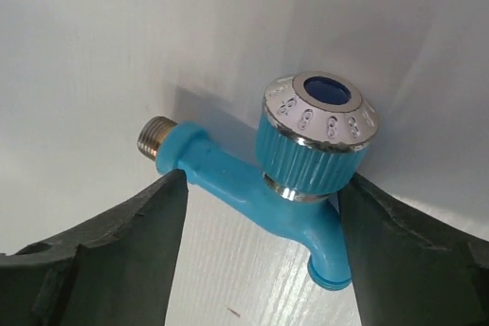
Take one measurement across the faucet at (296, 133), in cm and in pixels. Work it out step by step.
Real span ~ 6.4 cm
Edge pixels: (241, 213), (337, 76)
Apparent span = sqrt((337 - 241)**2 + (213 - 76)**2) = 167 px
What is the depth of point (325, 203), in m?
0.140
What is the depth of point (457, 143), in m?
0.128
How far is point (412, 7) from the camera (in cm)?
11.9
